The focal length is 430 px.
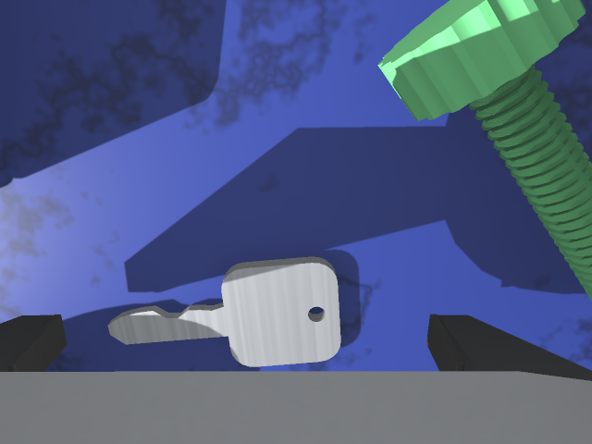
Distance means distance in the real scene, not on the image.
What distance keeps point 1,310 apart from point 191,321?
0.147 ft

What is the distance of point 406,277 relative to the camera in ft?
0.331

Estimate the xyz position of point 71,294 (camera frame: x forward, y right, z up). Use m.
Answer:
(0.101, -0.052, -0.017)

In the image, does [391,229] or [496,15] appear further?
[391,229]

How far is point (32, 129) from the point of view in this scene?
0.088 meters

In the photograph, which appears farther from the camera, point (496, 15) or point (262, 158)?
point (262, 158)

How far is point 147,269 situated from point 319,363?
0.156ft

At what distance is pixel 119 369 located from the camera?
10.8 cm

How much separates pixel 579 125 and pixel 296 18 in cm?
6.2

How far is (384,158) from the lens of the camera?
0.300ft

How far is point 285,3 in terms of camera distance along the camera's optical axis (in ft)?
0.267

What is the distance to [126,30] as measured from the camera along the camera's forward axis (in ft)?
0.270

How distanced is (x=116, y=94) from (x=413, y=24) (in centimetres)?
6.0

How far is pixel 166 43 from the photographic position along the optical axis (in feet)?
0.273

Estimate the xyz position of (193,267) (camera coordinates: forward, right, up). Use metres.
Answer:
(0.099, -0.023, -0.010)

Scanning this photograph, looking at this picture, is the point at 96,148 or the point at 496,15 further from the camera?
the point at 96,148

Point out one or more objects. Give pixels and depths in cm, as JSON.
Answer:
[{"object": "key", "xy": [254, 314], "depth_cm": 10.0}, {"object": "bolt", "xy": [515, 112], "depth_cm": 7.0}]

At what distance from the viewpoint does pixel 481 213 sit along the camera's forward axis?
0.315ft
